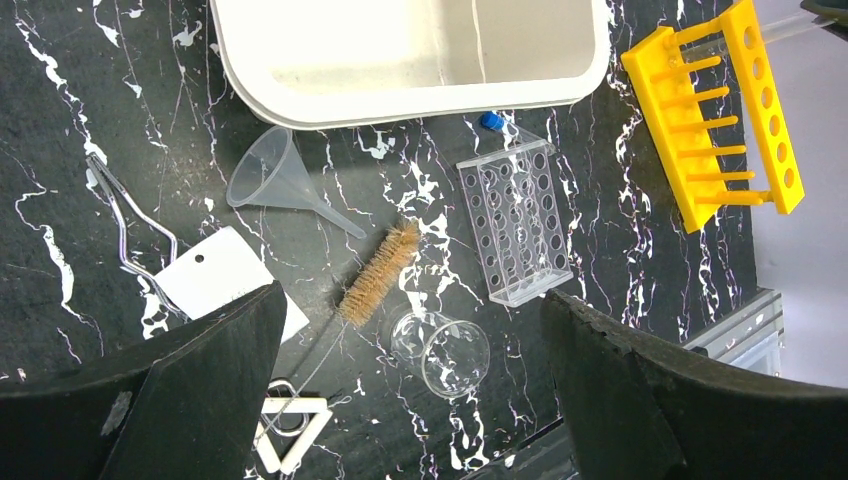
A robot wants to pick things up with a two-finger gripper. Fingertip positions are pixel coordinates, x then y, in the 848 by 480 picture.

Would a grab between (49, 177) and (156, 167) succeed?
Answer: Yes

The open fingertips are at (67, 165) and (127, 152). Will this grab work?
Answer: Yes

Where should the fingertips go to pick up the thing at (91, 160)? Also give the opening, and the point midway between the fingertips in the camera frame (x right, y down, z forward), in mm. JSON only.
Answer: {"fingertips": [[77, 183], [134, 169]], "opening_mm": 31, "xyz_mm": [-192, -42, 265]}

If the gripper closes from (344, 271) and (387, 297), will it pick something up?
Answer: Yes

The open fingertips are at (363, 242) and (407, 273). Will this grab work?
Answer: Yes

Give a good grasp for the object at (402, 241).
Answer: [[356, 252], [399, 284]]

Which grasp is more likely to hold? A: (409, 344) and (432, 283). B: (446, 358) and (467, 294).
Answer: B

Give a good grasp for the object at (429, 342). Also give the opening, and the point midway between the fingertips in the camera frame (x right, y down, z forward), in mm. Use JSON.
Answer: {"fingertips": [[449, 353], [474, 309]], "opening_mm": 43, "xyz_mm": [39, 74, 367]}

